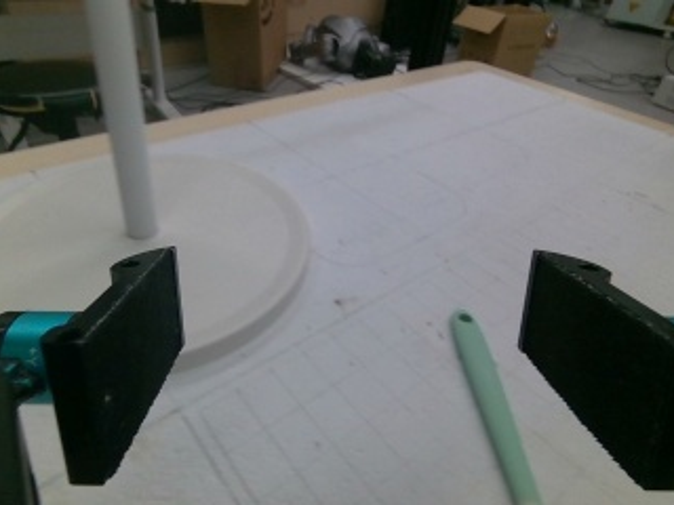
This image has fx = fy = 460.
1. Is the distance from the camera to the surface at (287, 93) greater than the distance to the surface at (140, 356)?
Yes.
2. What is the true 3D distance from the surface at (146, 36) to the surface at (239, 261)? Round it. Use a full sentence.
The surface at (146, 36) and the surface at (239, 261) are 1.8 m apart.
3. How much extra distance from the camera does the surface at (599, 72) have compared with the surface at (146, 36)? Round it. Use a full sentence.
In this image, the surface at (599, 72) is behind the surface at (146, 36) by roughly 1.3 m.
4. I need to know: is the surface at (239, 261) nearer the camera than the surface at (156, 68) is?
Yes.
5. How far back from the lens is the surface at (397, 70)? Round it. Use a full sentence.
The z-distance from the camera to the surface at (397, 70) is 2.6 m.
6. Measure how far the surface at (397, 70) and the surface at (287, 93) are from each other. Round it. Use a full sentence.
The real-world distance between the surface at (397, 70) and the surface at (287, 93) is approximately 0.7 m.
